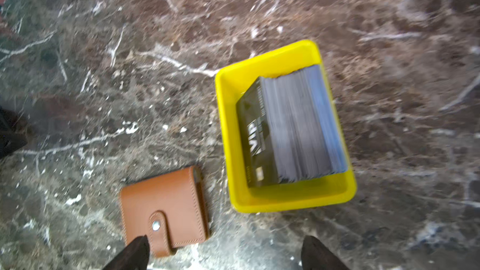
Input: To end up at the yellow tray at <251, 201>, should the tan card holder at <162, 203> be nudged left or right?
Output: right
Input: In the direction the gripper is pointing, would moving 8 cm leave the fingertips short of the yellow tray at <251, 201>? (yes/no)
Output: No
